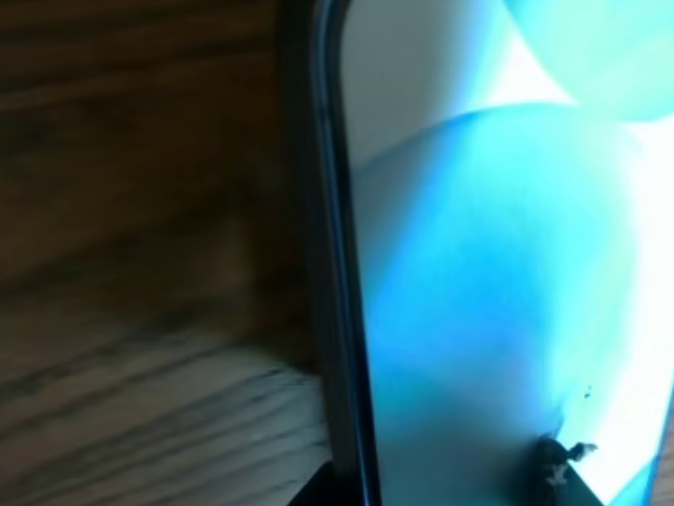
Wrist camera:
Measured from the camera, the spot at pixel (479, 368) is 0.084 m away.
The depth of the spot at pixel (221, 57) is 0.083 m.
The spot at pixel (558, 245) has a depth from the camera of 0.081 m.
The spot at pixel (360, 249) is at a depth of 0.075 m.
